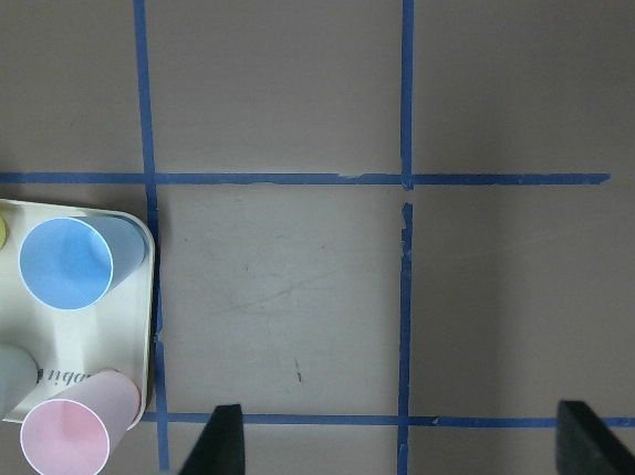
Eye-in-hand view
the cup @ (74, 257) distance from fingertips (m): 0.406
